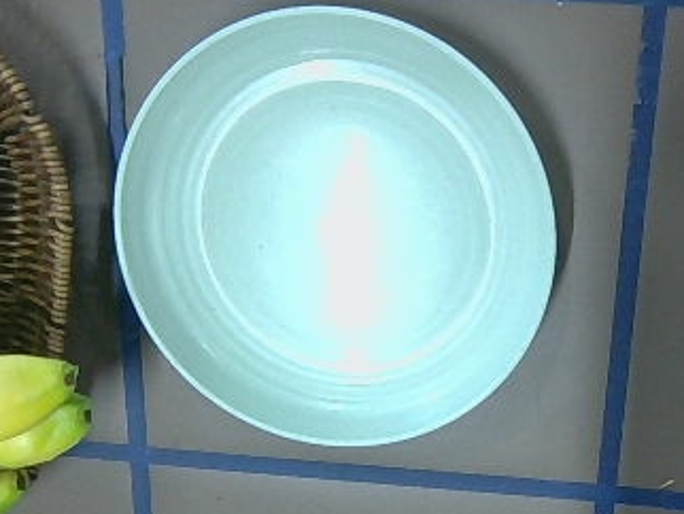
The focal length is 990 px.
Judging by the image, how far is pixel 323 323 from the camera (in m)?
0.474

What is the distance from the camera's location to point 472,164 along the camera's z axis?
436 millimetres

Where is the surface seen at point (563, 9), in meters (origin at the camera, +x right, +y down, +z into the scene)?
(0.094, -0.105, 0.421)

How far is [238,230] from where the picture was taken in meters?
0.471

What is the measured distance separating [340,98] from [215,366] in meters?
0.139

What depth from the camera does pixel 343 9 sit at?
0.418 metres

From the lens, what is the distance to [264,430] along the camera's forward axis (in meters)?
0.503

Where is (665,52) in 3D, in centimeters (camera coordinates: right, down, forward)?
(13.8, -8.8, 41.6)

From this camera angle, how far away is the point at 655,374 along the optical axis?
0.452 meters

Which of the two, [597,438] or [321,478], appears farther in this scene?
[321,478]

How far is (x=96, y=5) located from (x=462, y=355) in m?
0.225

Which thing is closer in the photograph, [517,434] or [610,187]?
[610,187]

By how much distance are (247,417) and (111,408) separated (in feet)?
0.267

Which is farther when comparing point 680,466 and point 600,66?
point 680,466

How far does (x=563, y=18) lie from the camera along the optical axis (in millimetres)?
422

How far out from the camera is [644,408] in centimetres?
45.7

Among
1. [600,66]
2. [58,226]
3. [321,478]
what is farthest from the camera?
[321,478]

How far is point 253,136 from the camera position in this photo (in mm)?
458

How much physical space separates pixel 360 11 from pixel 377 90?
0.036 meters

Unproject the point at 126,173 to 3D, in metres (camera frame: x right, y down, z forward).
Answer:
(-0.093, -0.036, 0.457)

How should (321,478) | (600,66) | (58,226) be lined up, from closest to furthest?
(600,66) < (58,226) < (321,478)

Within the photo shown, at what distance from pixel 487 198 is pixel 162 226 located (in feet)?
0.487

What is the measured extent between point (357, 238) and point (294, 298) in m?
0.043
